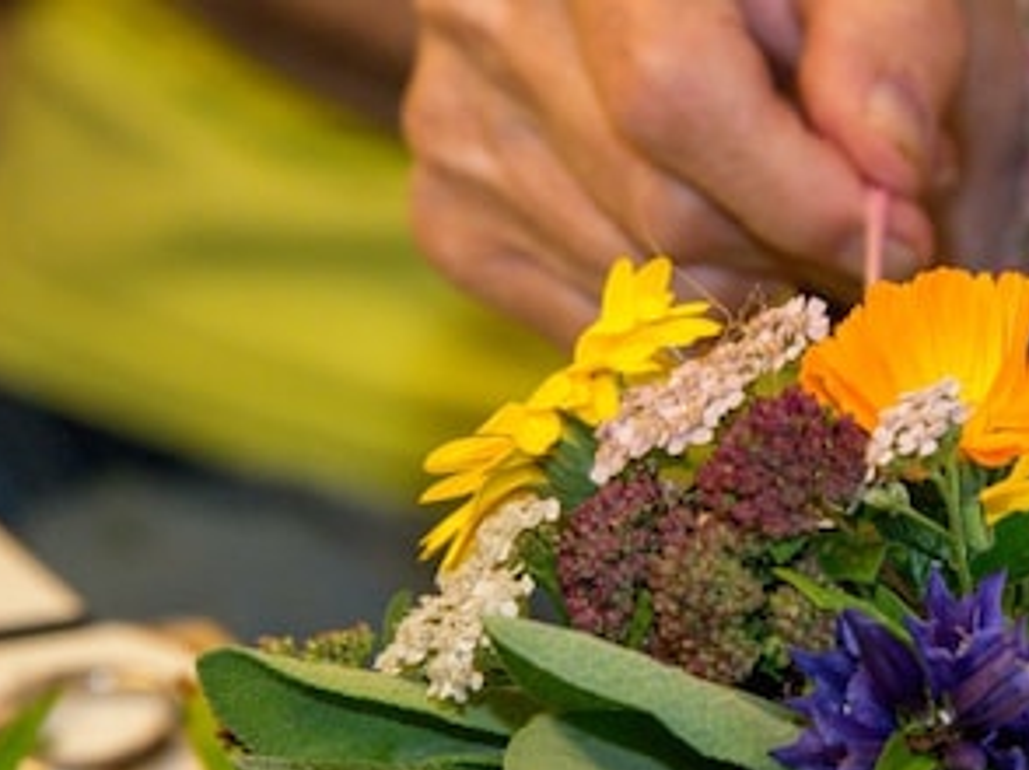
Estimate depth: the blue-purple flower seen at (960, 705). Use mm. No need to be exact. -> roughly 823mm
